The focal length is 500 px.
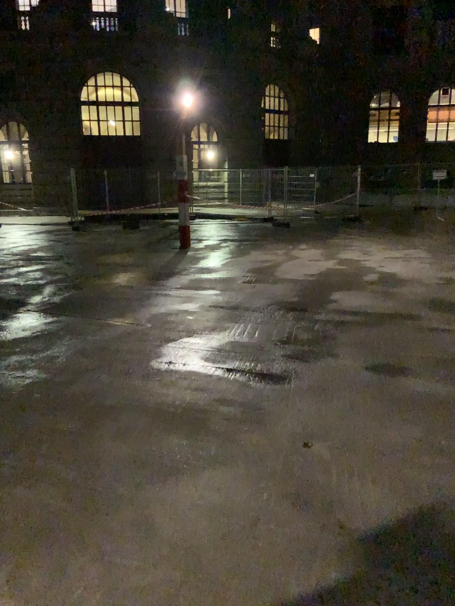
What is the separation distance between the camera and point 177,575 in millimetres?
1757

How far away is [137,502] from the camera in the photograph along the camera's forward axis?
7.05 ft

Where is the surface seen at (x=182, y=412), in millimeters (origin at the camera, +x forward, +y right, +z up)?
(3025, -264, -693)

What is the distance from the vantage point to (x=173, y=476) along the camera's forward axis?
2346 millimetres

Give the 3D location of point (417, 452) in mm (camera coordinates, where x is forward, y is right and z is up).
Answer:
(2541, 959, -785)

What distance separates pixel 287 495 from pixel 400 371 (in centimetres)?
182

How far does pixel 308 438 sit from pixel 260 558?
0.95 metres

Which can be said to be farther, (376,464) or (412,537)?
(376,464)

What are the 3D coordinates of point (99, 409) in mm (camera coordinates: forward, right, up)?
(3037, -764, -682)

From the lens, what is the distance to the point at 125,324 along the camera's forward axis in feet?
16.1

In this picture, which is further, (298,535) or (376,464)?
(376,464)

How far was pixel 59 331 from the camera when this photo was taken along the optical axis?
466 cm

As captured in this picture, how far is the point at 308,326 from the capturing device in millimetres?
4863

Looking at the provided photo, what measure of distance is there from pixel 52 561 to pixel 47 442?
91 centimetres

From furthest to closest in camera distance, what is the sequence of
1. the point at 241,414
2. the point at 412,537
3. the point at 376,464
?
the point at 241,414, the point at 376,464, the point at 412,537

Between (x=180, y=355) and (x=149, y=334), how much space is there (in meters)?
0.67

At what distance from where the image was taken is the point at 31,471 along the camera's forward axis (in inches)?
93.7

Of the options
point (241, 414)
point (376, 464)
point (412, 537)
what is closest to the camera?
point (412, 537)

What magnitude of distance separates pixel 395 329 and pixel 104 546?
3.56 metres

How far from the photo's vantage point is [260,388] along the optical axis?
3.39 m

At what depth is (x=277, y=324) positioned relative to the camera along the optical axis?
495 centimetres

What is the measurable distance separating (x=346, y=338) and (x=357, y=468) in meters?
2.20
